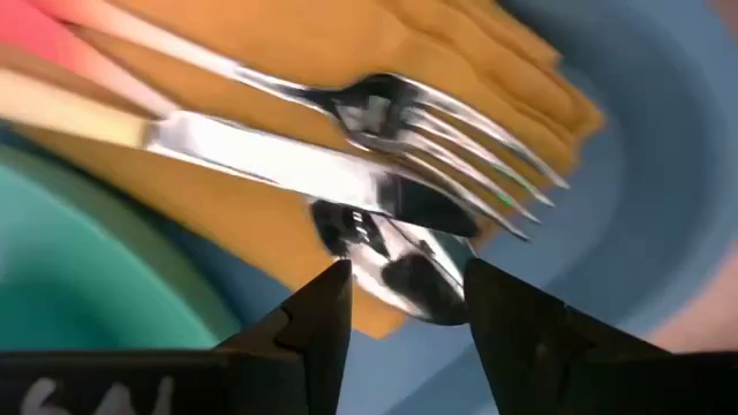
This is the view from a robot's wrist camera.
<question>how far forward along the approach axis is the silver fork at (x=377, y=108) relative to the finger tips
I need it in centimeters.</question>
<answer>0.8 centimetres forward.</answer>
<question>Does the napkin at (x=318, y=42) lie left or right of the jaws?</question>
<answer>The answer is left.</answer>
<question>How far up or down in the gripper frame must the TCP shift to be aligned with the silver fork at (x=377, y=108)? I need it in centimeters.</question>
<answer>It's 4.6 centimetres up.</answer>
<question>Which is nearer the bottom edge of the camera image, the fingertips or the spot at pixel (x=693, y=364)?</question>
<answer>The spot at pixel (x=693, y=364) is closer to the bottom edge than the fingertips.</answer>
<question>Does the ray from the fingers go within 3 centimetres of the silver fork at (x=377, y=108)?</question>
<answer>no</answer>
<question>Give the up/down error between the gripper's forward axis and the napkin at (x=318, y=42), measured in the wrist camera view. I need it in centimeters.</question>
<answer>Moving 6.3 centimetres up aligns it.</answer>
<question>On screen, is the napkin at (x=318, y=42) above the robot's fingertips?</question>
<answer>Yes.</answer>
